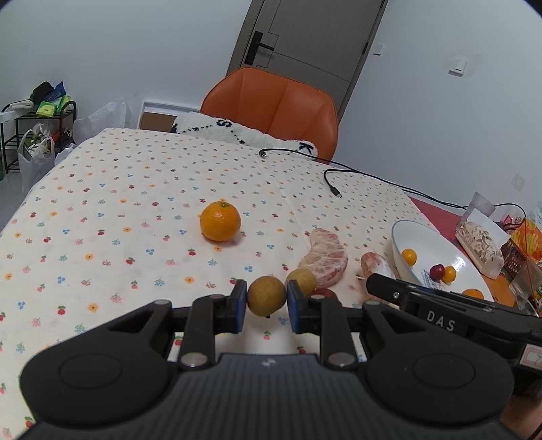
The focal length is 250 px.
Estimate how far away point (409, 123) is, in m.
1.117
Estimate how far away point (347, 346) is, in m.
0.066
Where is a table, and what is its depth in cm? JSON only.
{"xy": [101, 210], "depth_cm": 21.6}
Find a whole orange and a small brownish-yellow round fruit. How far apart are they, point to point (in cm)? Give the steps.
Whole orange: at (220, 221), depth ~ 22.5 cm
Small brownish-yellow round fruit: at (266, 296), depth ~ 13.9 cm
Gap across the image ~ 6.1 cm
Depth gap = 22.5 - 13.9 = 8.6 cm
Distance = sqrt(gap across the image**2 + depth gap**2) = sqrt(6.1**2 + 8.6**2) = 10.5 cm
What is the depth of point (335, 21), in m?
1.240
